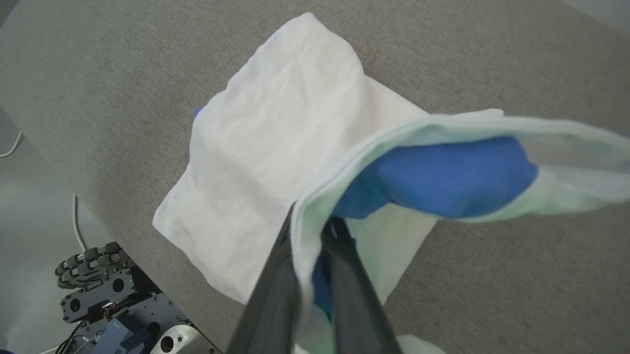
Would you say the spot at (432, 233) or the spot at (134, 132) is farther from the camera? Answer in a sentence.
In terms of distance to the camera, between the spot at (432, 233) and the spot at (134, 132) the larger belongs to the spot at (134, 132).
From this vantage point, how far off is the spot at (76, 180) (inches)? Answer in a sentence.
The depth of the spot at (76, 180) is 9.9 inches.
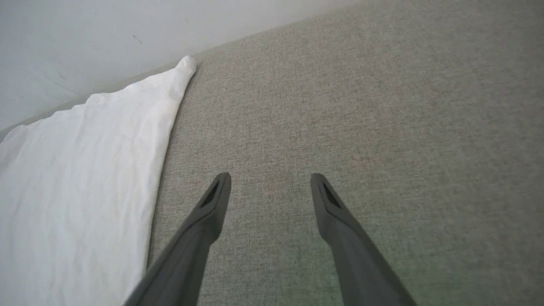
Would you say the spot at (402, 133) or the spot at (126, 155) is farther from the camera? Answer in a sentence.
In terms of distance to the camera, between the spot at (402, 133) and the spot at (126, 155) the larger belongs to the spot at (126, 155).
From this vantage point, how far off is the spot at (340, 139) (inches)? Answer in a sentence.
The depth of the spot at (340, 139) is 5.5 inches.
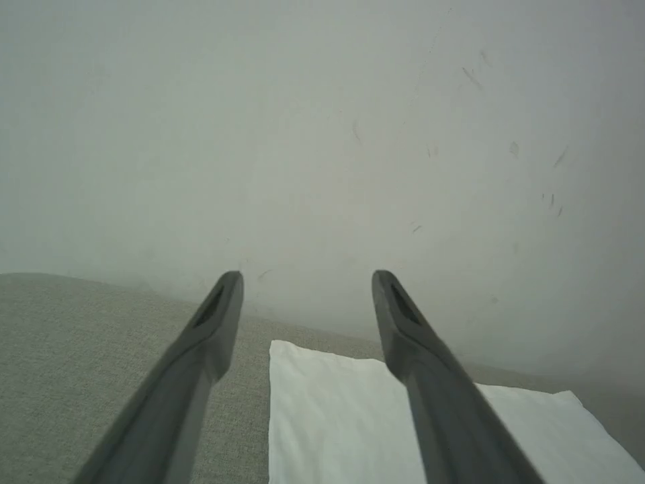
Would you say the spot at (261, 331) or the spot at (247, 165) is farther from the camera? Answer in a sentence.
In terms of distance to the camera, between the spot at (261, 331) and the spot at (247, 165) the larger belongs to the spot at (247, 165).
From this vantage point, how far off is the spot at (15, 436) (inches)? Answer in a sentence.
The depth of the spot at (15, 436) is 7.9 inches.
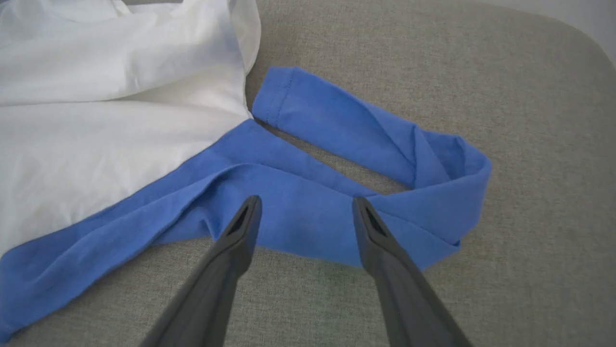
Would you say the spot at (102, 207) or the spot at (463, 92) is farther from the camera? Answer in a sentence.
In terms of distance to the camera, between the spot at (102, 207) and the spot at (463, 92) the larger belongs to the spot at (463, 92).
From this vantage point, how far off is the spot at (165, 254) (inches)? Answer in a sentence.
The depth of the spot at (165, 254) is 5.6 inches.
